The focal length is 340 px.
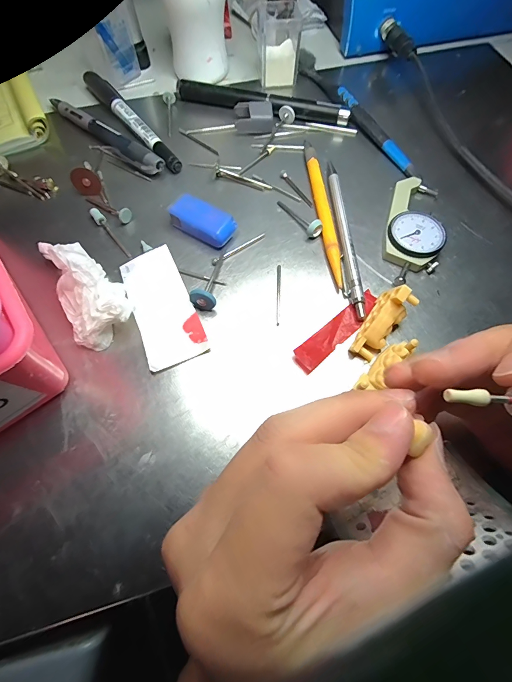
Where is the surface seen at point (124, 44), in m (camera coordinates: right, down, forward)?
(-0.113, -0.255, 0.291)

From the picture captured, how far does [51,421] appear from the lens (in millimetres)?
183

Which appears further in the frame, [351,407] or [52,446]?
[52,446]

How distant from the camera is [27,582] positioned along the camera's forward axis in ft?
0.514

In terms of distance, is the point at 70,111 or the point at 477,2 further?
the point at 477,2

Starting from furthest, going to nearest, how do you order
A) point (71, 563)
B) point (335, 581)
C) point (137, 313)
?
1. point (137, 313)
2. point (71, 563)
3. point (335, 581)

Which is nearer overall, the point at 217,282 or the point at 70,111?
the point at 217,282

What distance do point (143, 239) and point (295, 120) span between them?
169mm

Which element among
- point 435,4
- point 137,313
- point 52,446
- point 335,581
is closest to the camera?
point 335,581

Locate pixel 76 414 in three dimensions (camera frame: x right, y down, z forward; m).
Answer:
(-0.100, 0.041, 0.188)

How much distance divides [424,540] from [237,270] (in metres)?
0.176

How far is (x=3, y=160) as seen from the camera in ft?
0.844

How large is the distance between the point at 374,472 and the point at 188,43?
35.2cm

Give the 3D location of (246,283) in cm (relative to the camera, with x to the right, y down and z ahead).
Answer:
(-0.6, -3.8, 22.2)

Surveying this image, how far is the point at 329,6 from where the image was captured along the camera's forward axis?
13.66 inches

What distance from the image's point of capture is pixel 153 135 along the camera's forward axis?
26.5cm

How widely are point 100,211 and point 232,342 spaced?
0.460 ft

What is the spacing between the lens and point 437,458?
0.348ft

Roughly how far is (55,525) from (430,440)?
0.174 m

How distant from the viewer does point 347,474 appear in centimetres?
9.1

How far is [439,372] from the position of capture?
0.367 ft

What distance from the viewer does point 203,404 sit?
191mm

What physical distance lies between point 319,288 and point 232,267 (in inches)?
2.34
